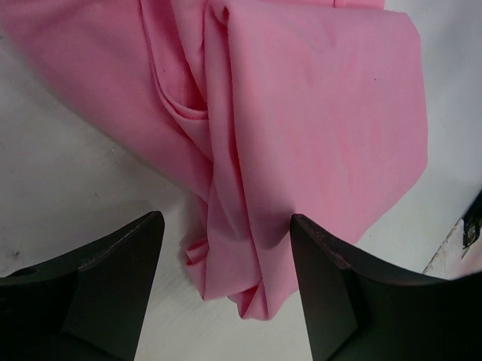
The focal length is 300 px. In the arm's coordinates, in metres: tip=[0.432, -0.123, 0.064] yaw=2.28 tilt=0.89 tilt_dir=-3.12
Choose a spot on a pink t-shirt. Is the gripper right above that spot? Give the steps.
Pink t-shirt: at (301, 113)
Spot straight below the gripper: (219, 214)
Gap right in the image ≈ 0.038 m
Gap up in the image ≈ 0.052 m
Image right, in the arm's axes = (cos(yaw), sin(yaw)) = (cos(2.28), sin(2.28)) = (-0.651, 0.759)
Image up, in the arm's axes = (-sin(yaw), cos(yaw)) = (-0.759, -0.651)
Move = gap right × image right + gap up × image up = 0.038 × (-0.651, 0.759) + 0.052 × (-0.759, -0.651) = (-0.064, -0.005) m
New position = tip + move = (0.432, -0.123) + (-0.064, -0.005) = (0.368, -0.128) m
Length of the move = √((-0.064)² + (-0.005)²) = 0.064 m
Lined up (within 0.02 m)? 0.064 ≥ 0.02, so no
